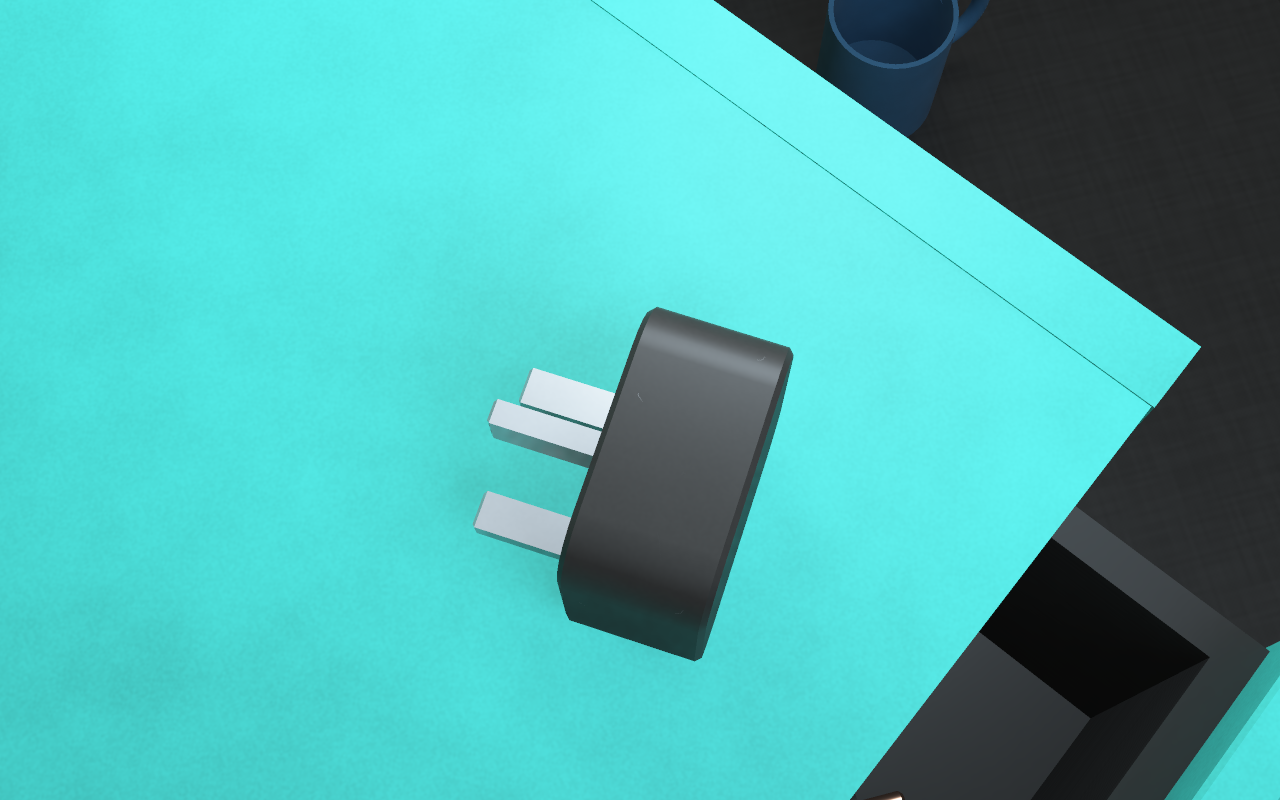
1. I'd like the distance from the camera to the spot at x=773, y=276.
around 29.5cm
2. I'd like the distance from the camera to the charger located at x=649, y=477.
around 23.8cm
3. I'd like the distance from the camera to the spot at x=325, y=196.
around 30.1cm
